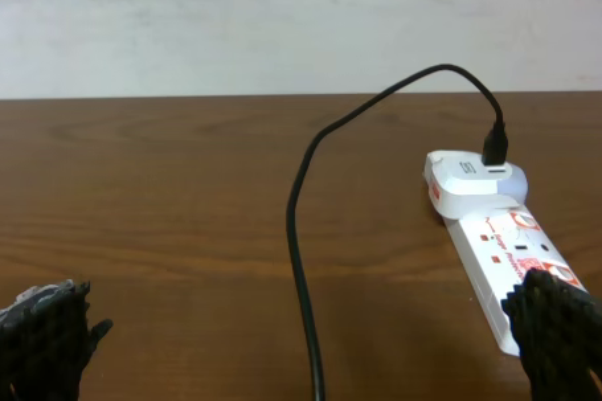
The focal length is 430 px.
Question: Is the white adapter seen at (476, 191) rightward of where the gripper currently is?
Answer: Yes

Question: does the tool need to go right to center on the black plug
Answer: Yes

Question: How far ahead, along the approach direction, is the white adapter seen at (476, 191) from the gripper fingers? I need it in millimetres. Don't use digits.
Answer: Two hundred eighteen millimetres

